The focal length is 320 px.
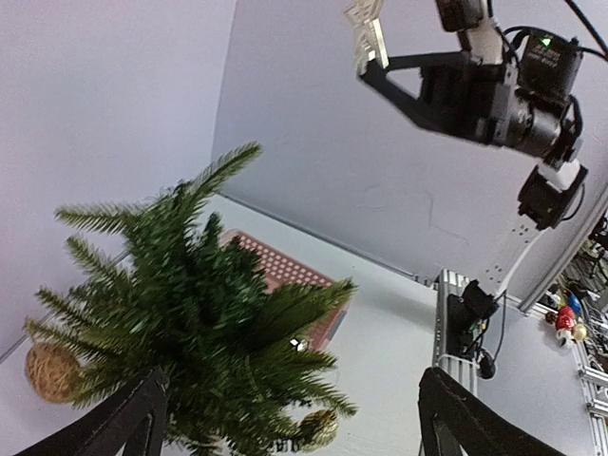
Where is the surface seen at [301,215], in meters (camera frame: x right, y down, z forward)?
(0.019, -0.022, 0.915)

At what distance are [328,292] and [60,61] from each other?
484 millimetres

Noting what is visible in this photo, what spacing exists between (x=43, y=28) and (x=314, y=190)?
0.719 metres

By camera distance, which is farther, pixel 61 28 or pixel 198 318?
pixel 61 28

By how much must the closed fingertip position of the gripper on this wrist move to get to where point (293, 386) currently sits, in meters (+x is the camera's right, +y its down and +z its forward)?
(-0.001, 0.072, 0.133)

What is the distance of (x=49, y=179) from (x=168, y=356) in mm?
421

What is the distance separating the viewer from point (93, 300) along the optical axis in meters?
0.171

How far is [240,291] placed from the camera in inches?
8.38

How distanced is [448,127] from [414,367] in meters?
0.549

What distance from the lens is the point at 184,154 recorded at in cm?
79.0

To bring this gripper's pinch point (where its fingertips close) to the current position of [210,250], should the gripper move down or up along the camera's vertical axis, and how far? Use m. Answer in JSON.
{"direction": "up", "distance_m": 0.035}

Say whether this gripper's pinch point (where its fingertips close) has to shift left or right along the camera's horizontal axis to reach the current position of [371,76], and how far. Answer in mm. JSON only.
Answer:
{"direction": "right", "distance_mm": 54}

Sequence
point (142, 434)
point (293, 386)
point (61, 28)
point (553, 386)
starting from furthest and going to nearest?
point (553, 386) > point (61, 28) > point (293, 386) > point (142, 434)

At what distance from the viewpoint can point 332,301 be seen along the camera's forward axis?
22.8cm

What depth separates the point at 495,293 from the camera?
0.599 metres

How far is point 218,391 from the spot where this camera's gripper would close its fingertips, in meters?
0.131

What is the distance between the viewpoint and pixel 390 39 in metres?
0.612

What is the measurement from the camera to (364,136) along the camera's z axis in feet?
2.452

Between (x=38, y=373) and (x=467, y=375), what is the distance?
734 mm

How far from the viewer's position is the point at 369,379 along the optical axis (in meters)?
0.553

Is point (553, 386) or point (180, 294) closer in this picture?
point (180, 294)

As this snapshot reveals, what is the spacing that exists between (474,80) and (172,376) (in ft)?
0.975

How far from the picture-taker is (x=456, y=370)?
23.16 inches

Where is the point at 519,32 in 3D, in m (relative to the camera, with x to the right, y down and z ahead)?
(0.219, -0.185, 0.225)

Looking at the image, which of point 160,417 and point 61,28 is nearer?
point 160,417

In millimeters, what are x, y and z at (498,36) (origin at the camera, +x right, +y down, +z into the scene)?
(161, -148, 192)

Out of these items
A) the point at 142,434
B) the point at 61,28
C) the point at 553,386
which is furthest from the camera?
the point at 553,386
